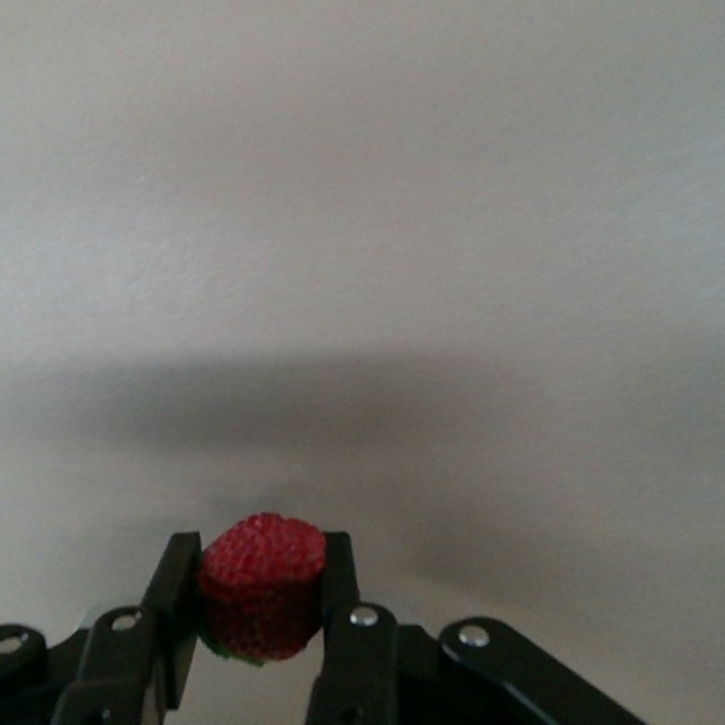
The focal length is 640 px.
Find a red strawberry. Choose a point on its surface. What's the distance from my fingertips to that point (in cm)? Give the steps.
Where the fingertips would meet: pixel (260, 565), depth ≈ 16.4 cm
Red strawberry: pixel (261, 573), depth ≈ 13.6 cm
Ahead = object depth − fingertip depth = 13.6 − 16.4 = -2.8 cm
Right of the fingertips ≈ 0.2 cm
Down from the fingertips ≈ -0.8 cm
Distance = √(ahead² + right² + down²) = √((-2.8)² + 0.2² + (-0.8)²) = 2.9 cm
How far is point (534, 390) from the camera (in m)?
0.182
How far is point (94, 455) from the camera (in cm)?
23.9
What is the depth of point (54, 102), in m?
0.237
